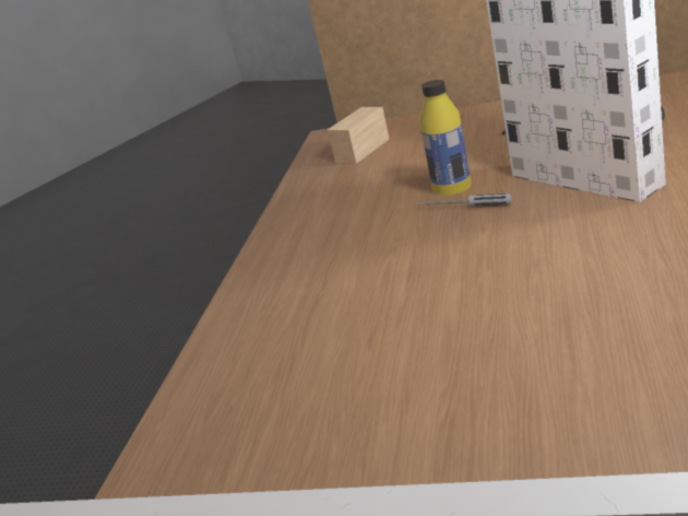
**Question:** Between the box at (578,55) and the block at (358,135), what's closest to the camera?
**Answer:** The box.

**Question:** Which is closer: the spot at pixel (467,95), the screwdriver at (481,200)?
**Answer:** The screwdriver at (481,200).

**Question:** Along the viewing direction, how far away is the bottle at (443,141)?
**Answer:** 107 cm.

**Question:** Depth comparison between the spot at pixel (179,385) and the spot at pixel (677,142): which is farther?
**Answer:** The spot at pixel (677,142).

**Question:** At what distance from the camera does the spot at pixel (647,139) appear?
**Answer:** 94 cm.

**Question:** For the log: distance between the block at (358,135) and the screwdriver at (481,200)?
**Answer:** 31 cm.

**Question:** Along the viewing direction, how far away is the spot at pixel (469,200)?
**Answer:** 105 cm.

**Question:** Find the distance between the spot at pixel (332,201) and the camera.
**Answer:** 118 cm.

